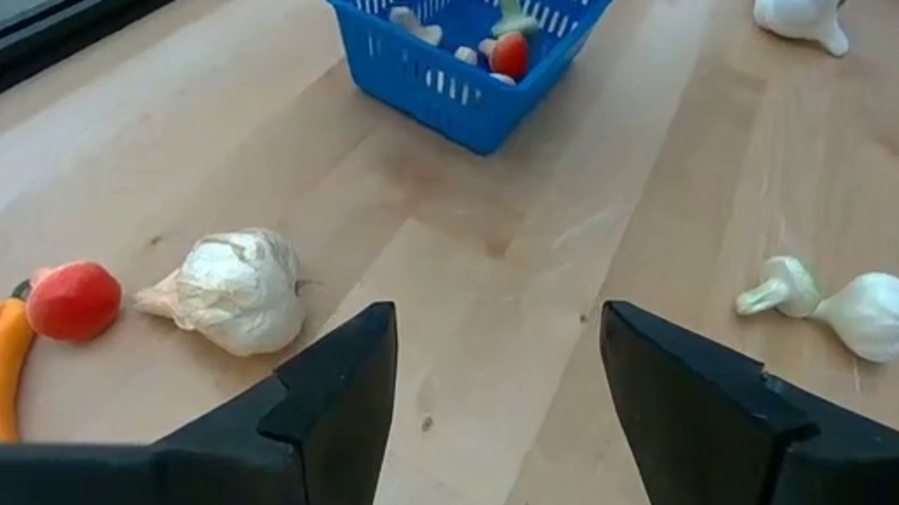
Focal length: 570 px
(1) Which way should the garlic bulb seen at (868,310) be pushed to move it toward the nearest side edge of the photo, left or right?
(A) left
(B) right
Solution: B
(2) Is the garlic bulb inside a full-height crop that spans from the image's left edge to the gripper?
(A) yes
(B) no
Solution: B
